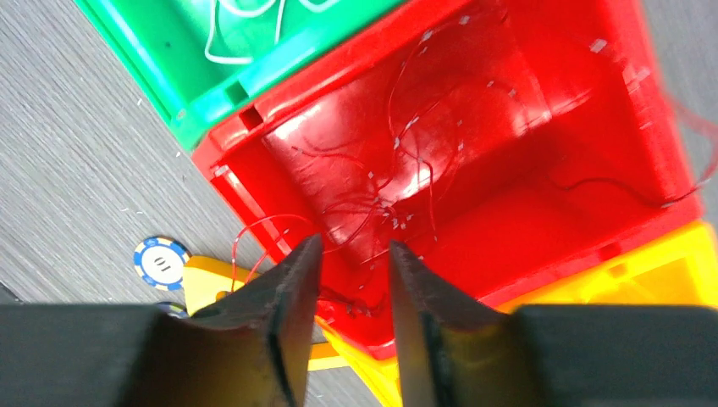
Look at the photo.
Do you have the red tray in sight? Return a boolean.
true
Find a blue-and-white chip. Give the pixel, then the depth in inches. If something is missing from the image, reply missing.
<161, 261>, 9.5 inches
